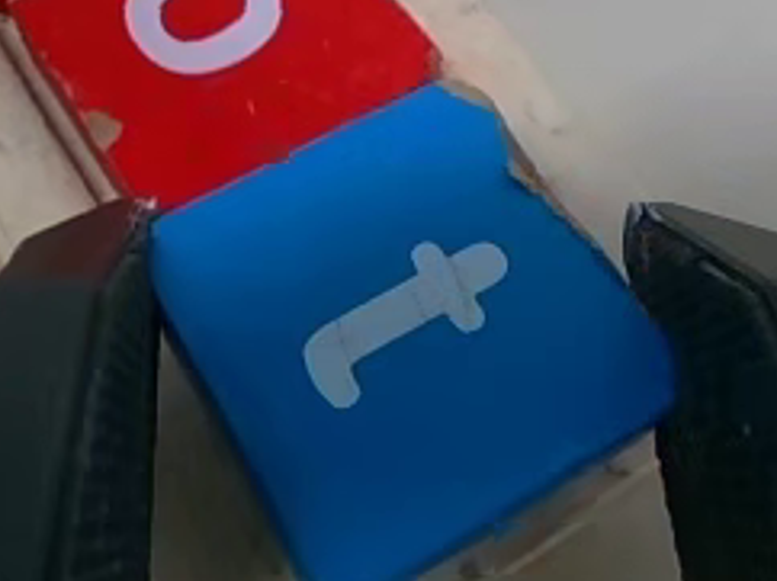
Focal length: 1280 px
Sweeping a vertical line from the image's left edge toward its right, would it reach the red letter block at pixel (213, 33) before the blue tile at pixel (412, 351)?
Yes
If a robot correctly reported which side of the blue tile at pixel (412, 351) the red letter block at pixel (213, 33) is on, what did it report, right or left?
Left
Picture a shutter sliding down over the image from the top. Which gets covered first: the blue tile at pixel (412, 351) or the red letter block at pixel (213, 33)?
The red letter block
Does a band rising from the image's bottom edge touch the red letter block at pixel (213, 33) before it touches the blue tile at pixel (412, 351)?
No
